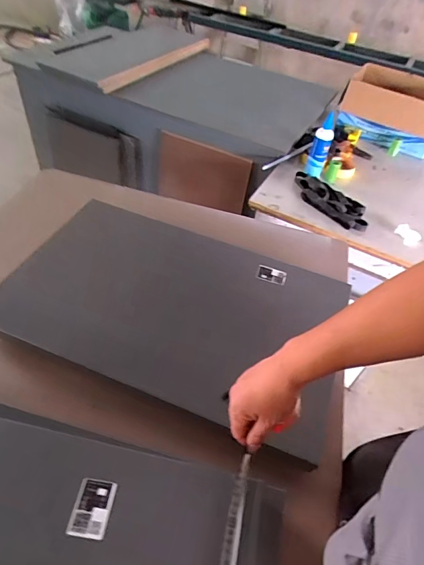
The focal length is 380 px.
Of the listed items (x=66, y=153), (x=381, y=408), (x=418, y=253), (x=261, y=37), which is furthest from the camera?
(x=261, y=37)

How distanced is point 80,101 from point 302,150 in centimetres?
82.9

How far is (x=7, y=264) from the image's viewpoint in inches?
40.89

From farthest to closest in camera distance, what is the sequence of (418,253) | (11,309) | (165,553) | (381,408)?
1. (381,408)
2. (418,253)
3. (11,309)
4. (165,553)

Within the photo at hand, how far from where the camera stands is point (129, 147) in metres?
1.484

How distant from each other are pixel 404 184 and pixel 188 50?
106.5 centimetres

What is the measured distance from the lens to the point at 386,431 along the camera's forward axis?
142.6 cm

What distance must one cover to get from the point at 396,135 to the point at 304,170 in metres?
0.411

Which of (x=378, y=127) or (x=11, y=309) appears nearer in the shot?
(x=11, y=309)

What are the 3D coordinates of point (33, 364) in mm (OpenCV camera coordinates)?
(-317, 146, 677)

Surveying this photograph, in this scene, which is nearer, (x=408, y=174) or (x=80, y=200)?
(x=80, y=200)

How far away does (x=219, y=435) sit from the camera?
2.206ft

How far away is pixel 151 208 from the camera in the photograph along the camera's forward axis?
43.16 inches

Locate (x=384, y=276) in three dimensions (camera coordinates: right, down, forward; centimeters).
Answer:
(50.9, -1.9, 112.6)

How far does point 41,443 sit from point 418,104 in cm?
152.7

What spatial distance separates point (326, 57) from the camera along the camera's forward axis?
7.499ft

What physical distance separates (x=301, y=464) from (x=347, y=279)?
0.704 metres

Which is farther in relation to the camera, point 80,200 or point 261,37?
point 261,37

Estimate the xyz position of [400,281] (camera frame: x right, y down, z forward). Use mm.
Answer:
(198, -1, 402)

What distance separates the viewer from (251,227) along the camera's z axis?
1066 mm

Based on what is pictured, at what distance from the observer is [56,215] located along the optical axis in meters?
1.085

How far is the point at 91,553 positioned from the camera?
481mm

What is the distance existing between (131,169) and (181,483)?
126.5 centimetres
